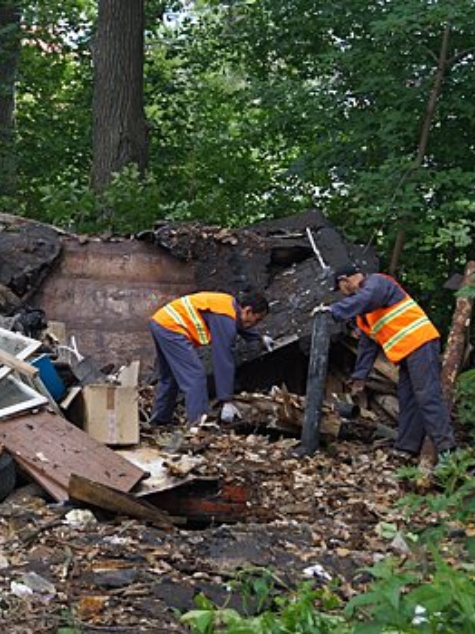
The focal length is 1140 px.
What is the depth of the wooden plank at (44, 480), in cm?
750.0
